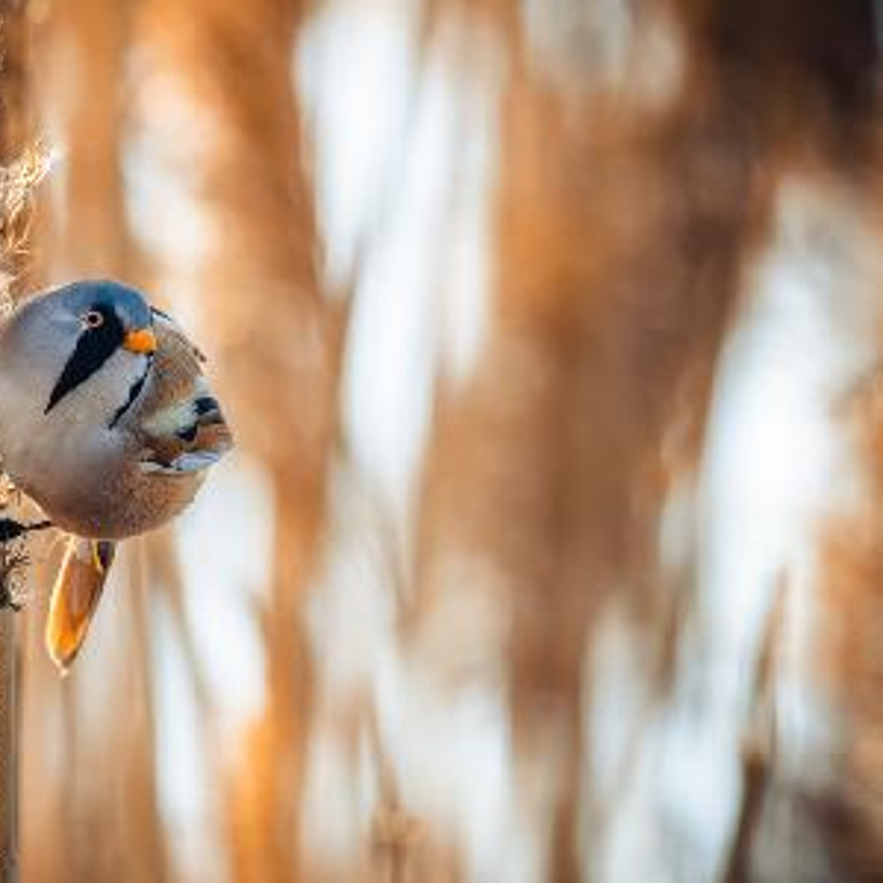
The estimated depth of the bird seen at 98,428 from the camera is 0.565m.
